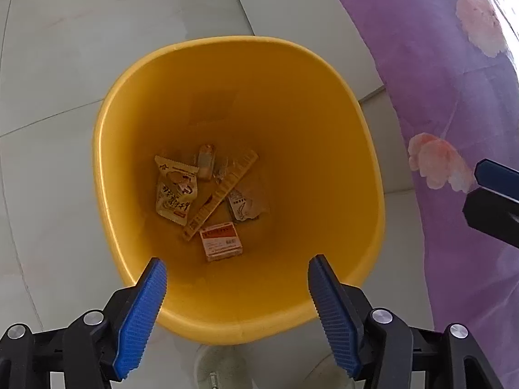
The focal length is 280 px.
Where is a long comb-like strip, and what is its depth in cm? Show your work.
Pixel: (223, 193)
Opposite edges: (183, 236), (253, 151)
Size in pixels = sqrt((253 - 183)^2 + (236 - 151)^2) = 110 px
Physical size: about 15.8 cm
Distance from the camera = focal length * physical size / size in pixels = 280 * 15.8 / 110 = 40.2 cm
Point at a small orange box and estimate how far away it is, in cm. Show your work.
Pixel: (223, 242)
Opposite edges: (203, 245), (238, 237)
Size in pixels = sqrt((238 - 203)^2 + (245 - 237)^2) = 36 px
Physical size: about 5.0 cm
Distance from the camera = focal length * physical size / size in pixels = 280 * 5.0 / 36 = 38.9 cm
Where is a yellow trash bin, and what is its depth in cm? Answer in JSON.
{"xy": [130, 145], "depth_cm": 25.1}
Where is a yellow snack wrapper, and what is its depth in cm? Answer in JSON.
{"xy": [175, 191], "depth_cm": 36.3}
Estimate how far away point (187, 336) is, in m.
0.166
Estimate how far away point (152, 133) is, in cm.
29.3
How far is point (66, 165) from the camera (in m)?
0.496
